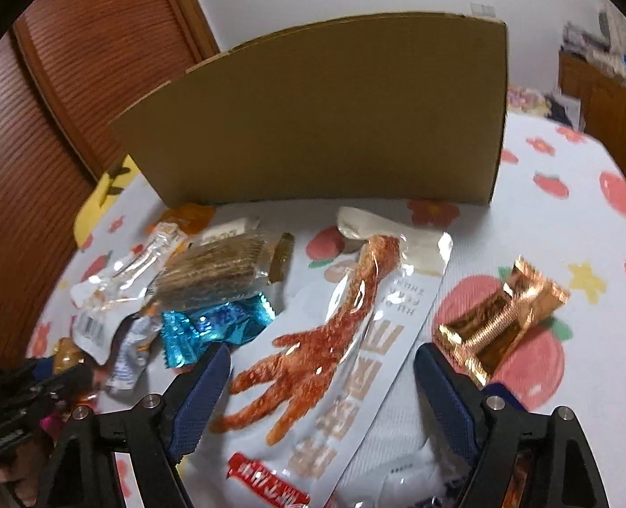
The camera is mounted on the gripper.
The range from the camera to point (x=212, y=172) is 20.9cm.
The distance between the lens and point (x=501, y=363) is 9.5cm.
The direct distance between point (x=501, y=363) and point (x=189, y=291) works out to 16.5cm.
Of point (x=390, y=141) and point (x=323, y=183), the one in front from the camera's view is point (x=390, y=141).
